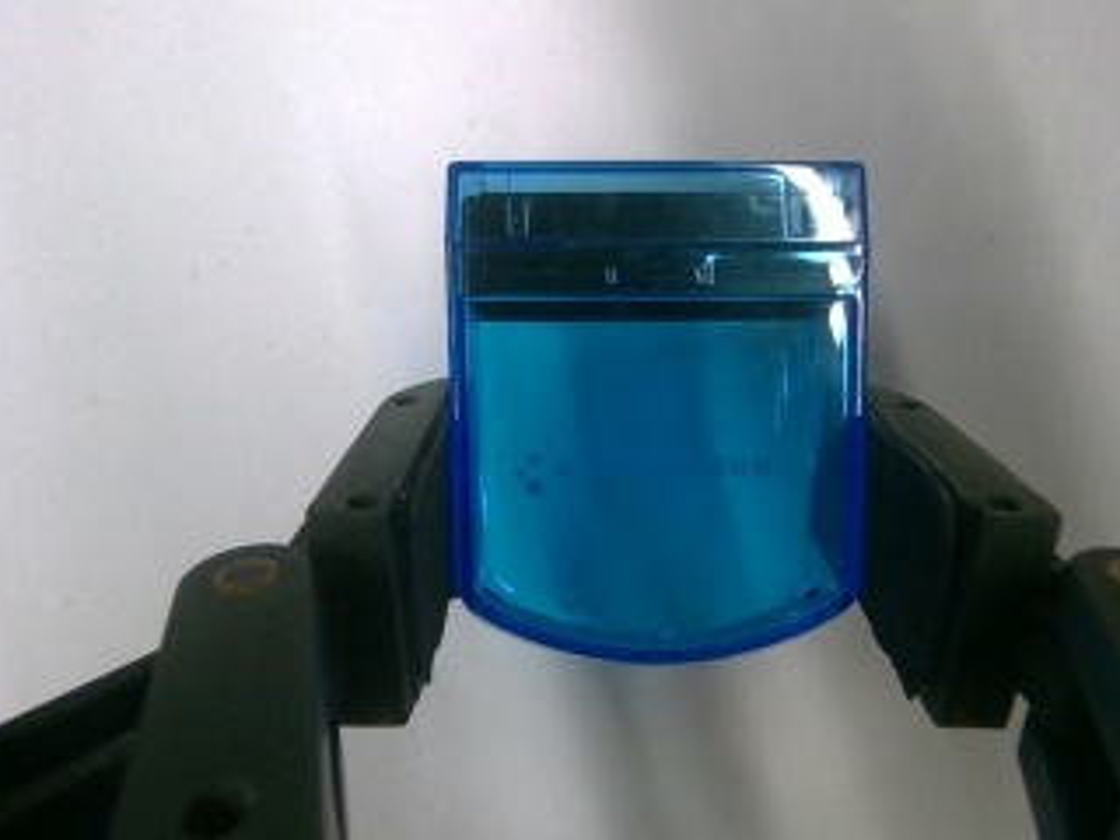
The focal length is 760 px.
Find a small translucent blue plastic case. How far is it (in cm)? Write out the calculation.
Position in the image: (656, 281)
Edges: (658, 166), (658, 659)
Span in the image = 659 - 166 = 493 px
Real span ≈ 5.6 cm
Depth = focal length · real span / span in the image = 760 · 5.6 / 493 = 8.6 cm
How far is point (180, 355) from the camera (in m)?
0.142
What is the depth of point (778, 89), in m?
0.141
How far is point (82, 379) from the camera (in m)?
0.143
